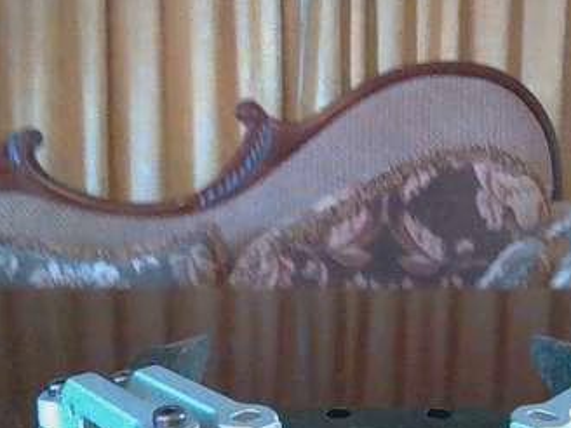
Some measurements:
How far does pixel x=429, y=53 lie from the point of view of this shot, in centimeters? Roughly 222.5 cm.
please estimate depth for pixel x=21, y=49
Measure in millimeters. Close to 2227 mm.
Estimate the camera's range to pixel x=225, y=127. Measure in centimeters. It's about 225.7 cm away.
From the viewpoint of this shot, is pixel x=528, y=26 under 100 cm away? no
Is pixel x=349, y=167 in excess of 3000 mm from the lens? no
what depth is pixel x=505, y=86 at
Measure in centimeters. Looks like 169.5 cm.
